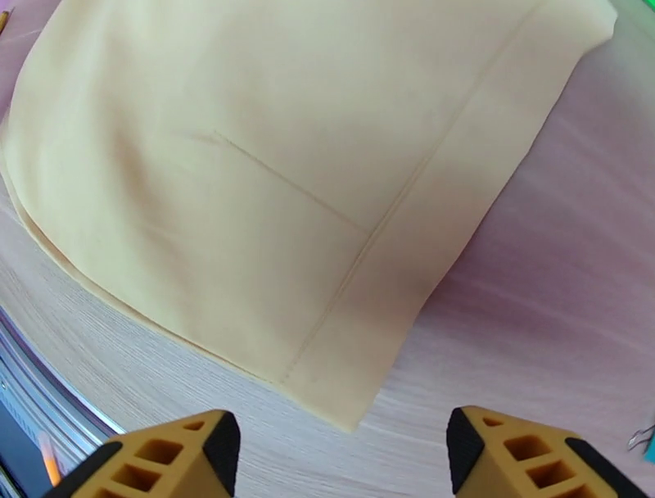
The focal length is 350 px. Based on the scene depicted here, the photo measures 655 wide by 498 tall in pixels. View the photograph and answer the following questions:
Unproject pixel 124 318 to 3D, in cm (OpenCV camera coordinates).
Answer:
(-13.2, 3.7, 17.7)

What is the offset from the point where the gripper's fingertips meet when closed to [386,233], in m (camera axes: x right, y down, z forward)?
(0.019, -0.060, 0.067)

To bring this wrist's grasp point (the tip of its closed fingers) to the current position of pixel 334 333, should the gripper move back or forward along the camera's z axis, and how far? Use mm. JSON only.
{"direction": "forward", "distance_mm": 74}

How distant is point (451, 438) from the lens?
0.289 ft

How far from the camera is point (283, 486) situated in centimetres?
17.8

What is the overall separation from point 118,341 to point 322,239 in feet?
0.488

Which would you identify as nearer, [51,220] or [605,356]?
[605,356]

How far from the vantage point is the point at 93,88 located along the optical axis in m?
0.165

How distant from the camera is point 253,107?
157 mm

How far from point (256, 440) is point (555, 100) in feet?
0.830

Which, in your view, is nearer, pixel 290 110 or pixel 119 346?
pixel 290 110

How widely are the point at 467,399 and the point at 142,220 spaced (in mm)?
202

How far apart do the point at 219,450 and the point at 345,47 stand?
6.94 inches

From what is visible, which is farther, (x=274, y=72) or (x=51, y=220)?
(x=51, y=220)

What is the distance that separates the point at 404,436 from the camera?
0.546ft

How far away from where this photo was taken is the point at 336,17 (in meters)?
0.148

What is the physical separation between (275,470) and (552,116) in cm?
25.5

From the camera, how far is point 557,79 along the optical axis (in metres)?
0.138

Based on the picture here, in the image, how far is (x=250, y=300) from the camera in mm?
167

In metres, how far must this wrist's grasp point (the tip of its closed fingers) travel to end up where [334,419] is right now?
0.088

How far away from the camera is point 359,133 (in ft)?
0.503

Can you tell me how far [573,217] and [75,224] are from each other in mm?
299

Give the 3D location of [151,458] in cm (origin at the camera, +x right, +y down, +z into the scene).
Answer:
(-4.7, 4.9, 6.3)

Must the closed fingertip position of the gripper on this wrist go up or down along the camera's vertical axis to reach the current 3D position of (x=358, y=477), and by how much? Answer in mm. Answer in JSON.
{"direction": "down", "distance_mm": 81}

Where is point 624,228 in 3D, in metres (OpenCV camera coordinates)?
(0.162, -0.017, 0.142)
